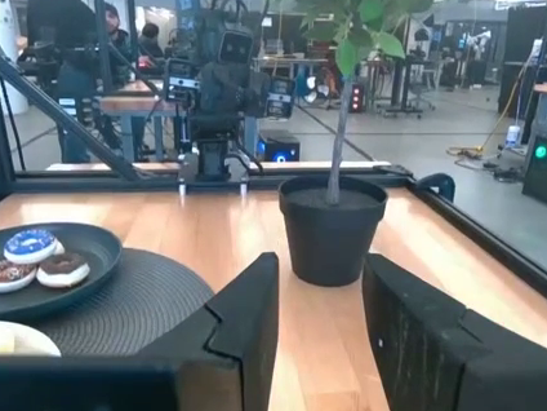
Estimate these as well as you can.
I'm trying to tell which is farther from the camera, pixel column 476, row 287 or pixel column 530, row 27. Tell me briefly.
Farther: pixel column 530, row 27
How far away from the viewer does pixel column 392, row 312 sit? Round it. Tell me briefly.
Roughly 0.08 meters.
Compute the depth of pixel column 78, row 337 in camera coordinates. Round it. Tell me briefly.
0.37 meters or so.
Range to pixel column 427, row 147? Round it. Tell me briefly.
Somewhere near 3.79 meters.
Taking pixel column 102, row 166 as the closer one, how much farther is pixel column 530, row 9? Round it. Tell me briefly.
Pixel column 530, row 9 is 2.34 meters farther back.
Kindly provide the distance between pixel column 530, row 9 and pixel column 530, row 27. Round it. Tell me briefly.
0.13 meters
